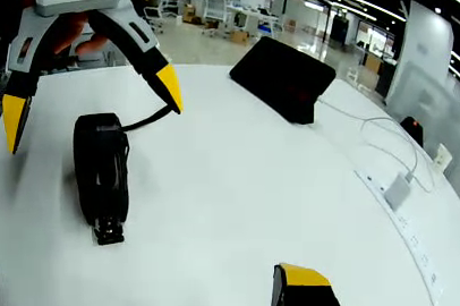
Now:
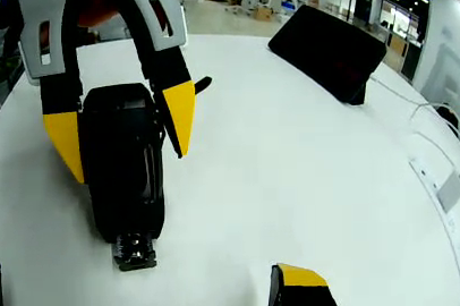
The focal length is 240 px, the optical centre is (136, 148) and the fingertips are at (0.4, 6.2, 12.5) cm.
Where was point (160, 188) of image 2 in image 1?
[125, 184]
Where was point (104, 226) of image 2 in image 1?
[87, 212]
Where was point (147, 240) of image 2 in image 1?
[117, 222]
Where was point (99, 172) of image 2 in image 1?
[85, 173]
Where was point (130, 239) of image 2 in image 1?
[105, 221]
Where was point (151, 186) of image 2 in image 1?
[119, 182]
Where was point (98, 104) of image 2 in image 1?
[82, 127]
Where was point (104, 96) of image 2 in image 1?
[86, 121]
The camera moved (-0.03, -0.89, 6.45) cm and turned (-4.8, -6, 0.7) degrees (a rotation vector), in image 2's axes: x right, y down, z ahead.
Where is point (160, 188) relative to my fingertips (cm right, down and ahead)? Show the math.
In image 1: (125, 184)
Lens distortion: small
Corrected for the turn = (125, 184) rotated by (4.8, 6, -0.7) degrees = (150, 164)
Parallax in y = 164 − 188 = -24 px
Pixels from centre = 164 − 148 = 16 px
Depth = (focal length × move down − pixels from centre × move ahead) ÷ parallax = (240 × (-0.89) − 16 × 6.45) ÷ (-24) = (-213.6 − 103.2) ÷ (-24) = -316.8 ÷ (-24) = 13.2 cm
Right of the camera = (x − centre x) × depth ÷ focal length = (160 − 136) × 13.2 ÷ 240 = 1.3 cm
Down from the camera = (y − centre y) × depth ÷ focal length = (188 − 148) × 13.2 ÷ 240 = 2.2 cm
Offset = (right, down, depth) − fingertips = (1.3, 2.2, 13.2) − (0.4, 6.2, 12.5) = (0.9, -4.0, 0.7) cm
Between the fingers? no
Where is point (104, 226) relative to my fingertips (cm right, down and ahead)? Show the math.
In image 1: (87, 212)
Lens distortion: small
Corrected for the turn = (87, 212) rotated by (4.8, 6, -0.7) degrees = (114, 190)
Parallax in y = 190 − 226 = -36 px
Pixels from centre = 190 − 148 = 42 px
Depth = (focal length × move down − pixels from centre × move ahead) ÷ parallax = (240 × (-0.89) − 42 × 6.45) ÷ (-36) = (-213.6 − 270.9) ÷ (-36) = -484.5 ÷ (-36) = 13.5 cm
Right of the camera ≈ -1.9 cm
Down from the camera ≈ 4.6 cm
Offset = (right, down, depth) − fingertips = (-1.9, 4.6, 13.5) − (0.4, 6.2, 12.5) = (-2.3, -1.6, 1.0) cm
Between the fingers? maybe
